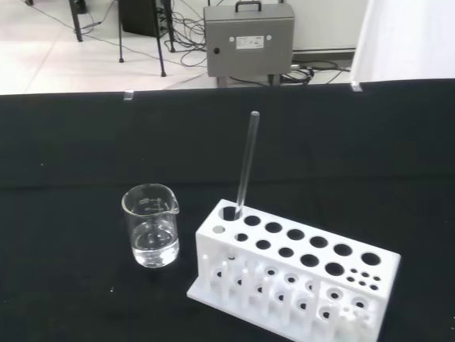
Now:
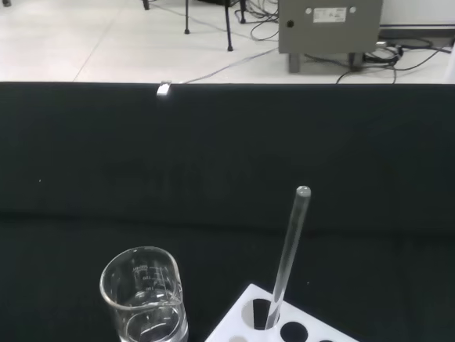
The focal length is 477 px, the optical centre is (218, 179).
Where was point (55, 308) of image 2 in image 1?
[78, 242]
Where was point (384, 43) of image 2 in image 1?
[298, 66]
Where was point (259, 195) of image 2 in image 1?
[215, 163]
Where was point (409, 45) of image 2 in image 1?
[318, 66]
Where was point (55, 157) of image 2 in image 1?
[50, 148]
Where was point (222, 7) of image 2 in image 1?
[153, 38]
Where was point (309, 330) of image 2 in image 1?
[261, 218]
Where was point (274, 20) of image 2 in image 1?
[201, 48]
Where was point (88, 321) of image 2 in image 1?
[104, 248]
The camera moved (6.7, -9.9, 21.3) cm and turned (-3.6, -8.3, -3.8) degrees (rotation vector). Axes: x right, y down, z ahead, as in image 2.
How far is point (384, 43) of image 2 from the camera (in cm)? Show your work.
Match in image 1: (298, 66)
Lens distortion: small
Corrected for the turn = (298, 66) rotated by (3.6, 8.3, 3.8) degrees = (382, 37)
Disparity in y = 37 - 43 = -6 px, too small to triangulate
Estimated depth ≈ 252.2 cm
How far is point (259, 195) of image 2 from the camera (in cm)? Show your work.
Match in image 1: (215, 163)
Lens distortion: small
Corrected for the turn = (215, 163) rotated by (3.6, 8.3, 3.8) degrees = (287, 135)
Disparity in y = 135 - 195 = -60 px
Pixels from centre = 135 - 179 = -44 px
Depth = (focal length * move down - pixels from centre * move ahead) / disparity = (477 * (-9.9) - (-44) * 21.3) / (-60) = (-4722.3 - (-937.2)) / (-60) = -3785.1 / (-60) = 63.1 cm
